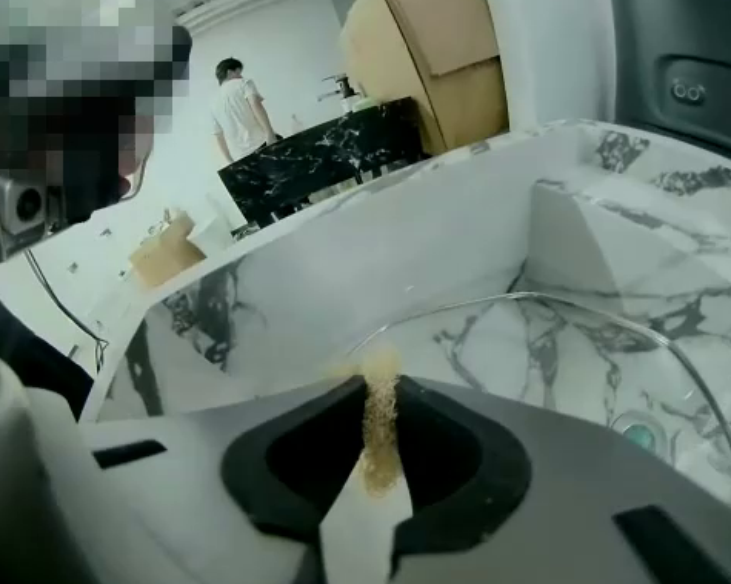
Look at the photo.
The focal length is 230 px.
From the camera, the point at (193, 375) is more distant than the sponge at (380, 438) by 0.071 m.
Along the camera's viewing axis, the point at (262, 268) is 0.139 m out.
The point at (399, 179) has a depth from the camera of 0.139 m.
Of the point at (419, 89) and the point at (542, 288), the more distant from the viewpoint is the point at (419, 89).
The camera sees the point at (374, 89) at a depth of 0.588 m.
